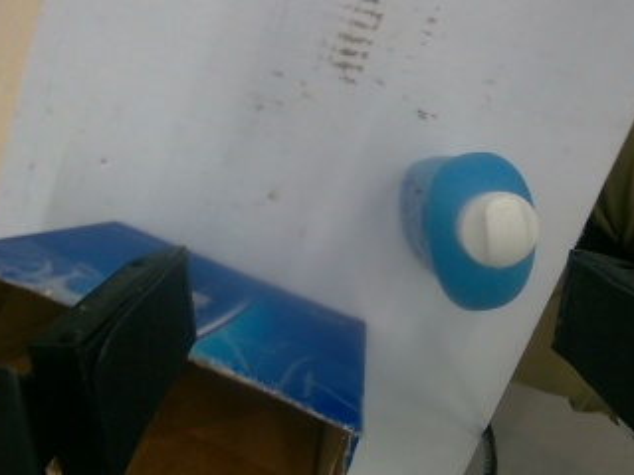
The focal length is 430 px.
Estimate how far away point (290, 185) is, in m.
0.375
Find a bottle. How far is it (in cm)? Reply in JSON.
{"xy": [472, 230], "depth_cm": 18.3}
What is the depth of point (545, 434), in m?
1.086
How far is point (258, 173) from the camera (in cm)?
37.6
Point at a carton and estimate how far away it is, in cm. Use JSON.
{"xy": [238, 335], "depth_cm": 26.6}
